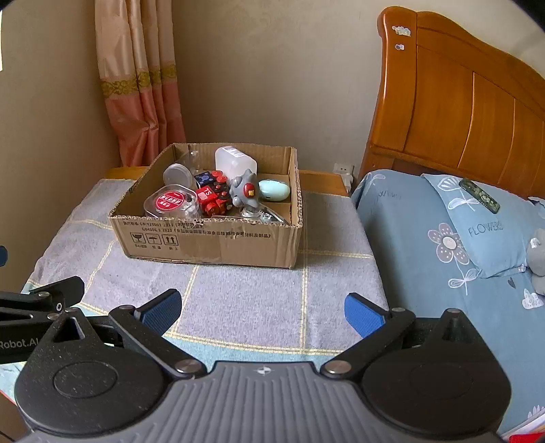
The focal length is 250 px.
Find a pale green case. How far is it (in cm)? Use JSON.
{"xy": [274, 190], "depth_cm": 42.3}
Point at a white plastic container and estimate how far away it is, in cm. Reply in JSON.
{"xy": [235, 160], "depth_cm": 41.5}
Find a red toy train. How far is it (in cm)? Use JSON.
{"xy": [213, 199], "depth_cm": 37.7}
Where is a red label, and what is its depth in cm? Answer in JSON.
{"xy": [174, 201], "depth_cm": 35.1}
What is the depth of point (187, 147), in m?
0.476
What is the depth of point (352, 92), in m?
0.815
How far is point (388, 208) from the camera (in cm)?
63.9
